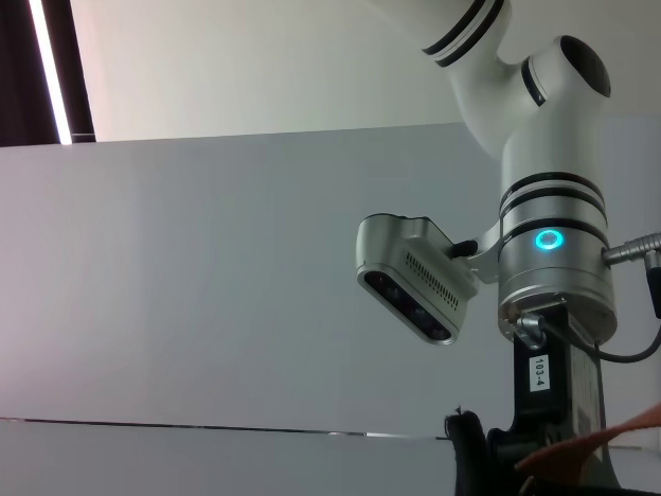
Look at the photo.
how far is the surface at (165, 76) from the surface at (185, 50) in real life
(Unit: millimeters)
Straight line: 111 mm.

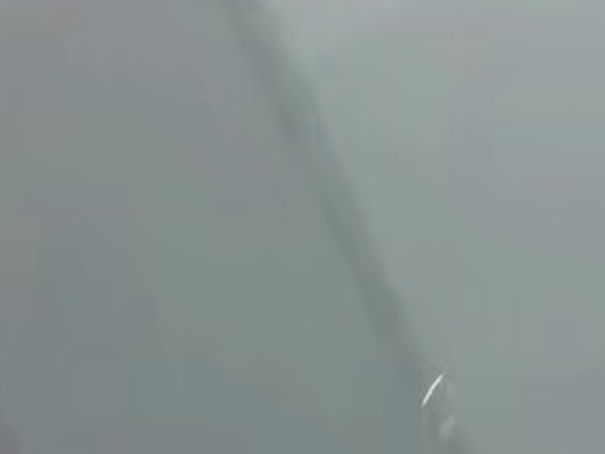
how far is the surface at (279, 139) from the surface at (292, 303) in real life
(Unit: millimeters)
Straight line: 119 mm.

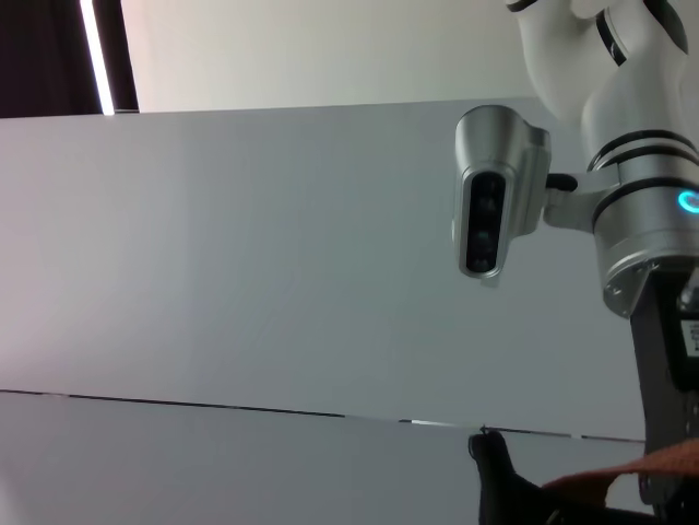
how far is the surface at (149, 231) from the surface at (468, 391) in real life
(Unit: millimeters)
Straight line: 407 mm.

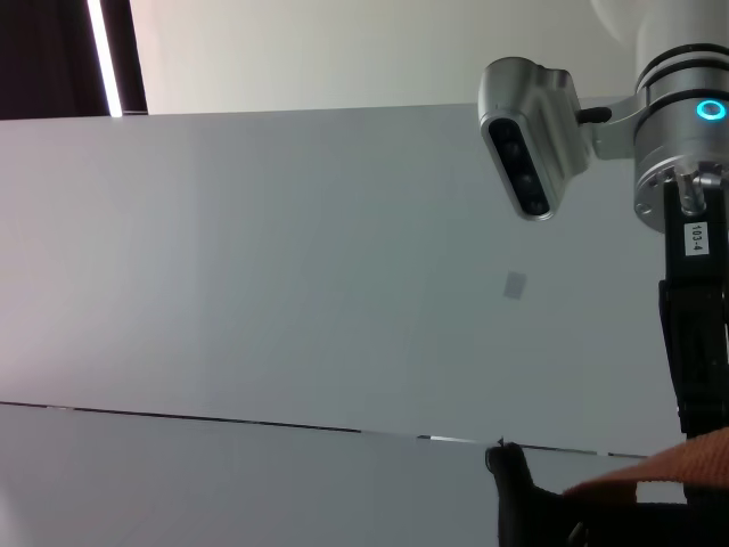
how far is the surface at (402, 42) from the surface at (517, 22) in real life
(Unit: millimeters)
Straight line: 328 mm.

